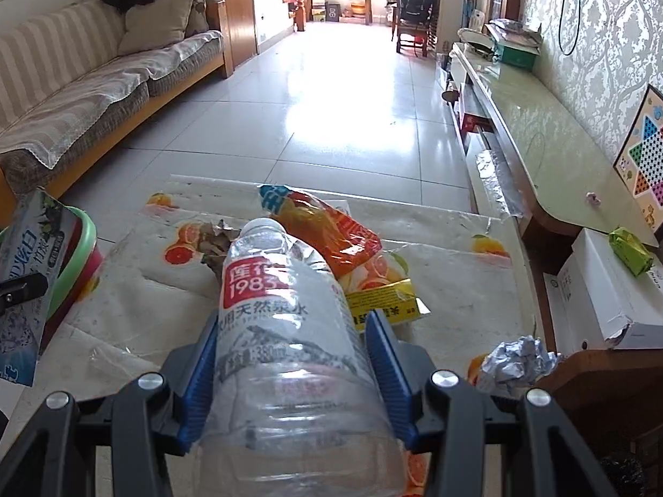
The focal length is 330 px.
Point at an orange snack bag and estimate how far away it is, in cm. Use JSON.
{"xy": [343, 241], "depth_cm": 29.6}
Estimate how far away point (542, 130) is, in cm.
74.1
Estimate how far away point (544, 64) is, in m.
1.074
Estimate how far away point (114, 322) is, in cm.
32.6
